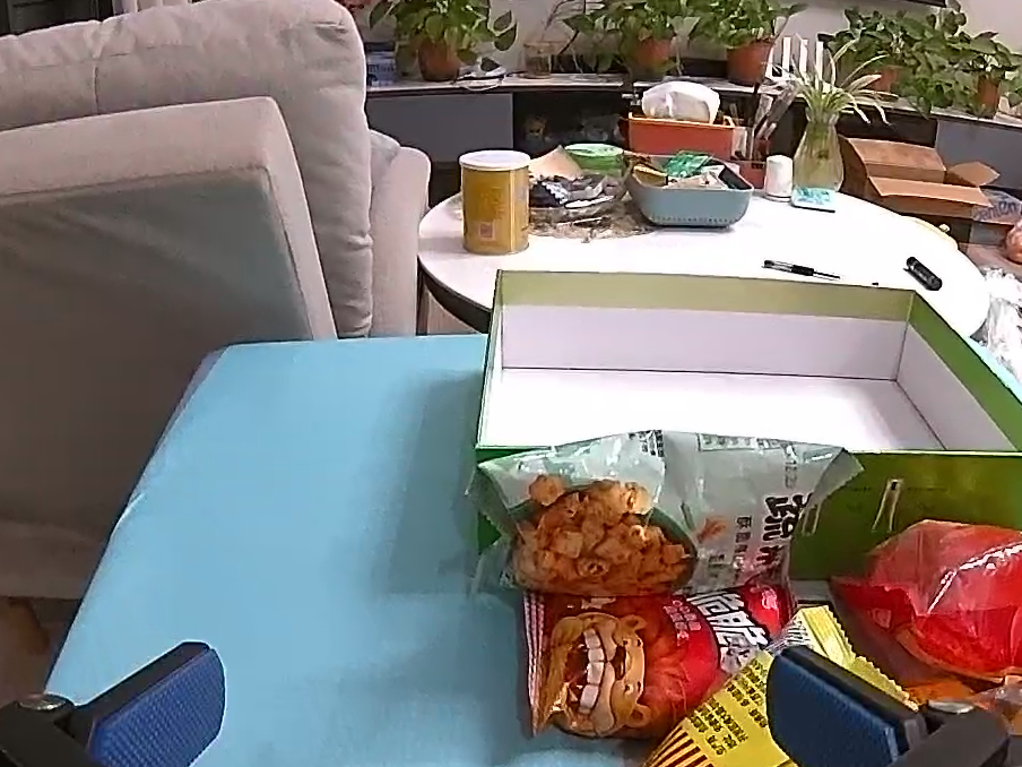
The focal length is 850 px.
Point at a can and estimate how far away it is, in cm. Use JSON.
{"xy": [493, 179], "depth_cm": 94.5}
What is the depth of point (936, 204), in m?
2.026
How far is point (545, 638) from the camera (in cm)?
31.4
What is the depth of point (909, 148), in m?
2.219
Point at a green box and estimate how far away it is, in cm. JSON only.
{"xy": [871, 373], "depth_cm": 51.5}
